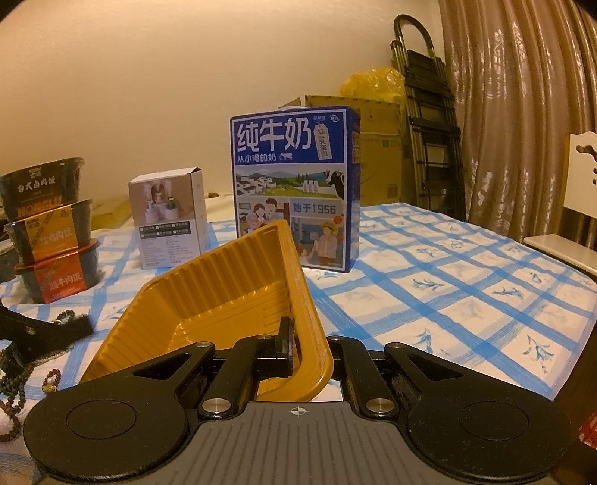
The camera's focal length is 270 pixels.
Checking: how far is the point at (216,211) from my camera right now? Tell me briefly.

In camera coordinates, the point at (216,211) has a depth of 98.5 cm.

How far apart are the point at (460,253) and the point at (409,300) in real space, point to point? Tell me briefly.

The distance of the point at (460,253) from the point at (409,300) is about 26.6 cm.

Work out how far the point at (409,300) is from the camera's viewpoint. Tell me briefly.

The camera is separated from the point at (409,300) by 38.1 cm.

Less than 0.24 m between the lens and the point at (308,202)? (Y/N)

N.

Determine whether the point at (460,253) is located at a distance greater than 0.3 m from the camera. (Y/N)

Y.

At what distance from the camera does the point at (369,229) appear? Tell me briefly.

The range from the camera to the point at (369,229) is 71.1 cm.

